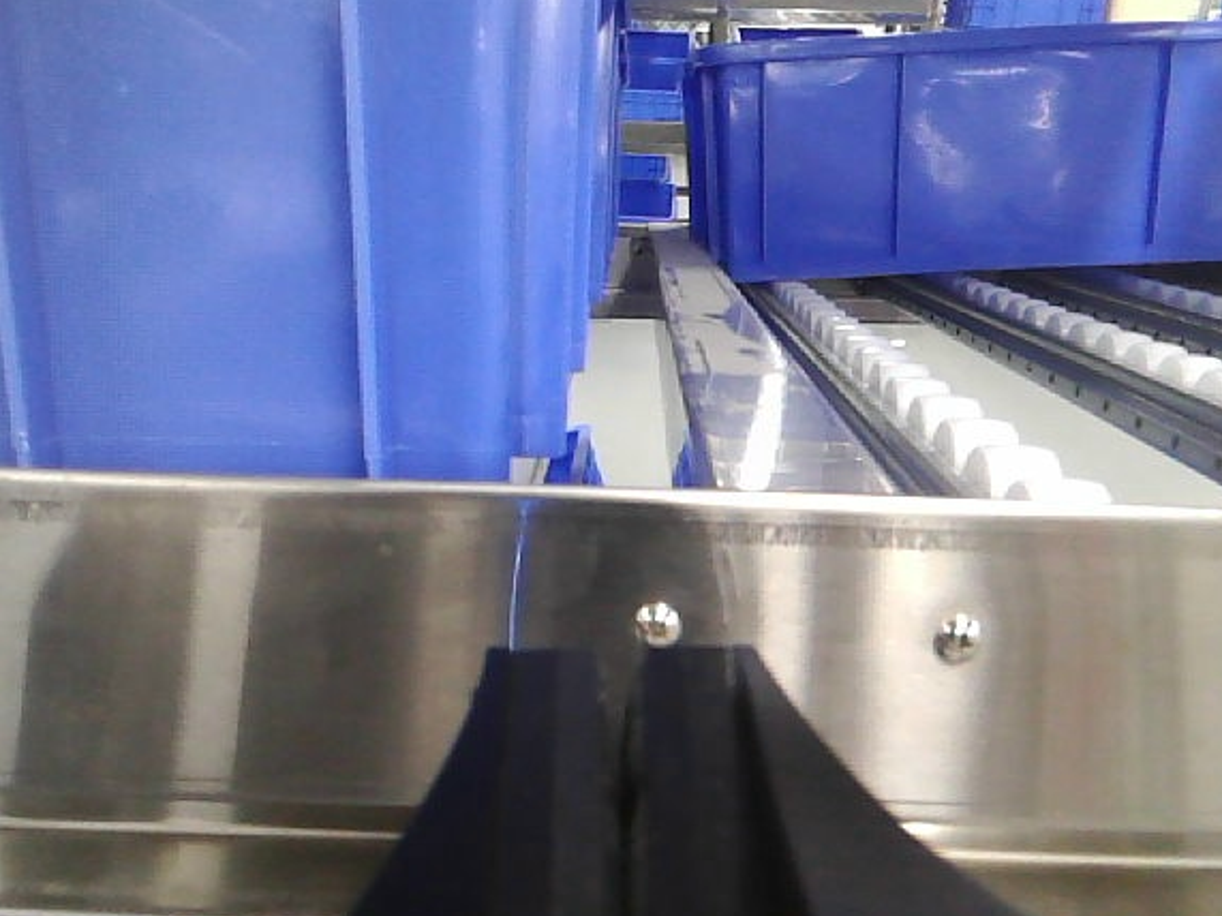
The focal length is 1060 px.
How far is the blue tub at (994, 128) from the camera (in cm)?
75.8
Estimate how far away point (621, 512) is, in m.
0.21
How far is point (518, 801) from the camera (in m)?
0.08
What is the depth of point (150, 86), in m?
0.21
